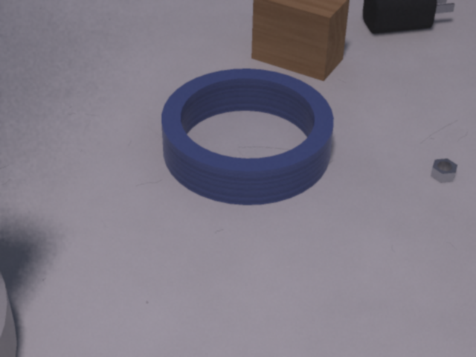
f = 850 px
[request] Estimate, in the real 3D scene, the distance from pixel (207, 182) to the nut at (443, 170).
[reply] 13.2 cm.
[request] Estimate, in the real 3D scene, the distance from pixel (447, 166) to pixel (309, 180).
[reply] 8.1 cm.
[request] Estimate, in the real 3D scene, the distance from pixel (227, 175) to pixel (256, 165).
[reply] 1.6 cm.
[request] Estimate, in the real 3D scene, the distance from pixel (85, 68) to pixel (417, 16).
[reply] 23.1 cm.
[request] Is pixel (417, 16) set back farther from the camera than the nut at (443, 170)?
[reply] Yes.
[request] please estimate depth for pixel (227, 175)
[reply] 44.7 cm.
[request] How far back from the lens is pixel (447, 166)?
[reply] 48.1 cm.
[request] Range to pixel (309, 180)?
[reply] 46.6 cm.
